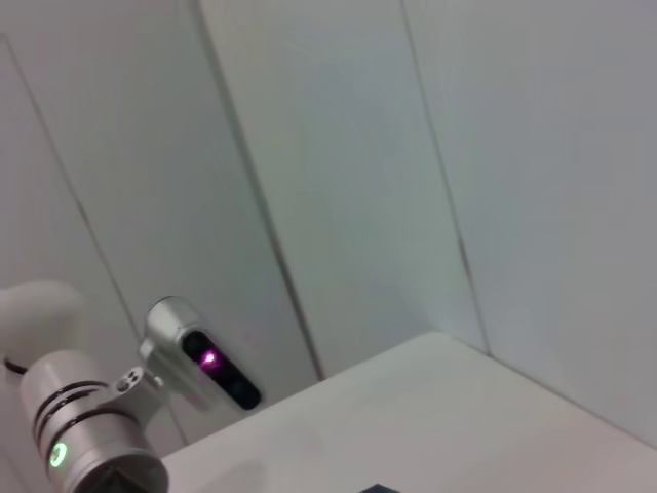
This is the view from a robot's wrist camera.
Q1. Estimate how far from the lens pixel (362,329) is. Use cm.
A1. 110.9

Q2. how far away is pixel (171,334) from the camera in this shot
Use cm.
A2. 39.8

Q3. Let me know the depth of pixel (136,77). Use cm.
A3. 131.8

Q4. Is the separation between pixel (456,207) and the camera under 90 centimetres?
A4. Yes.

Q5. Which is the more distant of pixel (543,420) and pixel (85,294)?
A5. pixel (85,294)

